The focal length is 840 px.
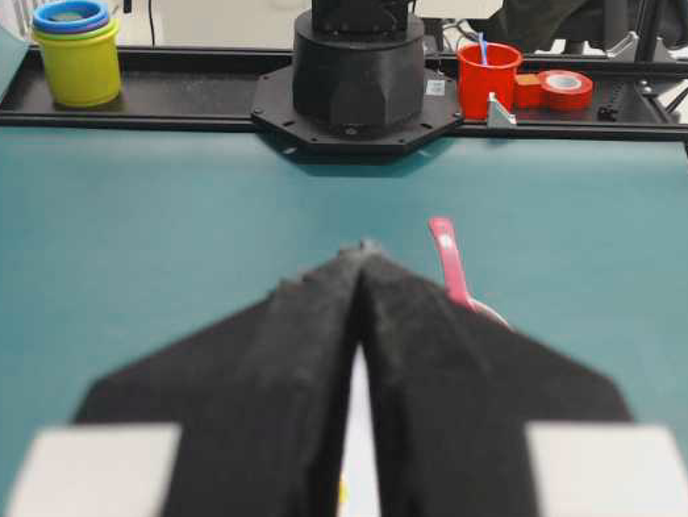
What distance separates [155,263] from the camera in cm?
60.8

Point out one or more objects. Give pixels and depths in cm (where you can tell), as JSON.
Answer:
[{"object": "spoon handle", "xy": [449, 265]}, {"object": "yellow cup", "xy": [78, 55], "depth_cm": 76.7}, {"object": "red cup", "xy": [488, 78], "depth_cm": 79.6}]

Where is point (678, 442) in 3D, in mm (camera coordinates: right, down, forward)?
(197, 109, 493)

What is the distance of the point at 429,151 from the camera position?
751 millimetres

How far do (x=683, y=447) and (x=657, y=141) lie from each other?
387 mm

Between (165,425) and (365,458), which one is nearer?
(165,425)

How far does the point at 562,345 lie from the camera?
56.0 centimetres

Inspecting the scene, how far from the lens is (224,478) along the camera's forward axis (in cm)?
5.9

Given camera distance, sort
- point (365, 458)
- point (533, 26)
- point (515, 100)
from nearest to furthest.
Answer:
1. point (365, 458)
2. point (515, 100)
3. point (533, 26)

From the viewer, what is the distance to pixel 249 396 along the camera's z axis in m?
0.068

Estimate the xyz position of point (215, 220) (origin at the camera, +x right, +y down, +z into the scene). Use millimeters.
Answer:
(-101, -30, 655)

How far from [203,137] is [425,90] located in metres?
0.216

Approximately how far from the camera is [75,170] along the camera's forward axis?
0.707 m

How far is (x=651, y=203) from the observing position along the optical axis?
0.700 meters

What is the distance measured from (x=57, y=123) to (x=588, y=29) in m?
1.473

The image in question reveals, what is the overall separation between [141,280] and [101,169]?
16.1 centimetres

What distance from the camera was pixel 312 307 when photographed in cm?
9.2

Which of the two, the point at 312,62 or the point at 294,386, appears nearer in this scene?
the point at 294,386
